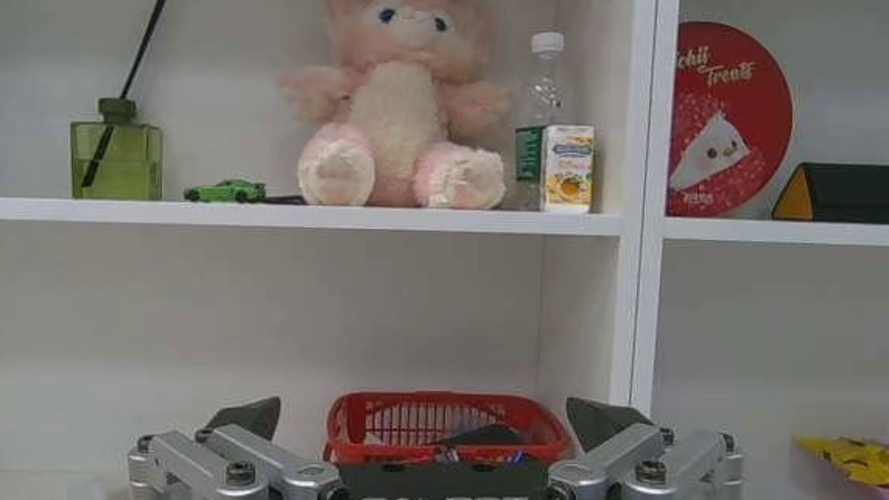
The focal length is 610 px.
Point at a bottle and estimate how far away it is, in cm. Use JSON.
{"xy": [541, 105], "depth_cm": 60.7}
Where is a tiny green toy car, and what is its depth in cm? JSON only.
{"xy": [229, 190], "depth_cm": 60.8}
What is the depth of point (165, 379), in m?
0.767
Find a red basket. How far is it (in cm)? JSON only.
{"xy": [402, 422], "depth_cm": 76.7}
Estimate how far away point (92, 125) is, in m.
0.696
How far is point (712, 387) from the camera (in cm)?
78.8
